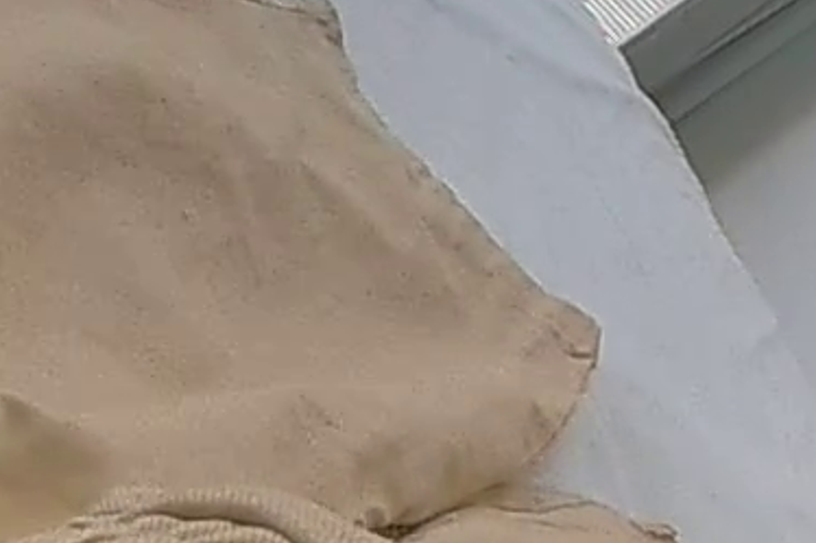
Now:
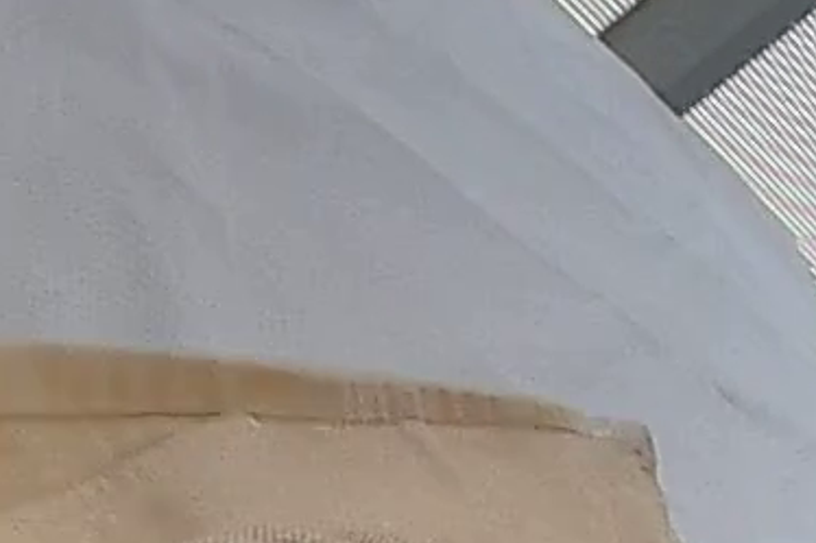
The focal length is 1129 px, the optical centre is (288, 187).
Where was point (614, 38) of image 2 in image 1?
out of view
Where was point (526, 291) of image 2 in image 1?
out of view
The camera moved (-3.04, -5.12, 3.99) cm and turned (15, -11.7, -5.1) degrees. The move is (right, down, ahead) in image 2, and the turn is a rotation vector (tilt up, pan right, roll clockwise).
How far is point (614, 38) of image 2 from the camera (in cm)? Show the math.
Same point in image 1: out of view, so can't triangulate
Depth: about 157.2 cm
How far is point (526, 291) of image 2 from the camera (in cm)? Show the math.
Same point in image 1: out of view, so can't triangulate
Depth: about 56.3 cm
